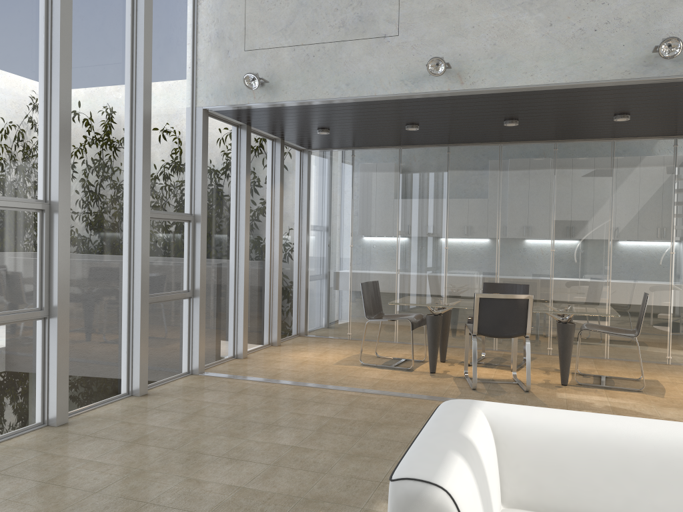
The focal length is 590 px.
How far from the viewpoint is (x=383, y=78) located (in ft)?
17.4

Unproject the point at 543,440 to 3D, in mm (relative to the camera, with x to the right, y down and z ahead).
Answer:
(768, 700, 2244)

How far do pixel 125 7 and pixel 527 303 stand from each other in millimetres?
4405

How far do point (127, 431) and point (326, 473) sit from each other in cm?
158

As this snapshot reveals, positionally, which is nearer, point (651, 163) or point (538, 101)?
point (538, 101)

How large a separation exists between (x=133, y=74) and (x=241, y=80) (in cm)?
108

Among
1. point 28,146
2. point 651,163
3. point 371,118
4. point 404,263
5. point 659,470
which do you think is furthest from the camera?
point 404,263

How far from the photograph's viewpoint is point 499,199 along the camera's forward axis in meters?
7.68

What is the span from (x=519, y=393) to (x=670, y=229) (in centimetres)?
311

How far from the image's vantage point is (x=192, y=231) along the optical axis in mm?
5950

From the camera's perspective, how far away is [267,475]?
345 centimetres

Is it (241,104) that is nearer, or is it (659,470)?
(659,470)

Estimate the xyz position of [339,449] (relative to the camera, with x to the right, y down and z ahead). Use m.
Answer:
(-0.01, 1.28, 3.91)

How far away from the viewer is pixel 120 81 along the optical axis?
4.95 metres

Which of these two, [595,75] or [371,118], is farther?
[371,118]

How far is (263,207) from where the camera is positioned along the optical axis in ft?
24.5

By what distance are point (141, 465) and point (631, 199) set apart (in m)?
6.23

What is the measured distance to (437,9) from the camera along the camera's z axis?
513 cm

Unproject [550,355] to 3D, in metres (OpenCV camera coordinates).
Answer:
(2.63, 1.25, 7.44)

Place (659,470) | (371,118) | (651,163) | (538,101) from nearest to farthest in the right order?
(659,470)
(538,101)
(371,118)
(651,163)

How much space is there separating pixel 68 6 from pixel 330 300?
516 cm

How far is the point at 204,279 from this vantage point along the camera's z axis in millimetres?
6035

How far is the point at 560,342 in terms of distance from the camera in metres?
5.82
